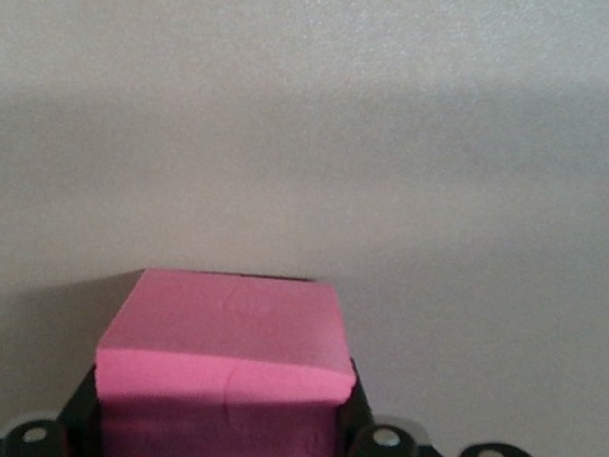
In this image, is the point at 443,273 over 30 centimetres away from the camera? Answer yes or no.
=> No
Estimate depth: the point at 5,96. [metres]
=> The depth is 0.155 metres.
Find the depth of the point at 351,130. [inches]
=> Roughly 7.1 inches from the viewpoint.
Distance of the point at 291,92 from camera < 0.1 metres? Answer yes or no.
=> No
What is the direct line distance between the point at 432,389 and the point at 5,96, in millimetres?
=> roughly 172 millimetres
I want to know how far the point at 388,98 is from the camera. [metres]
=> About 0.180 metres from the camera.
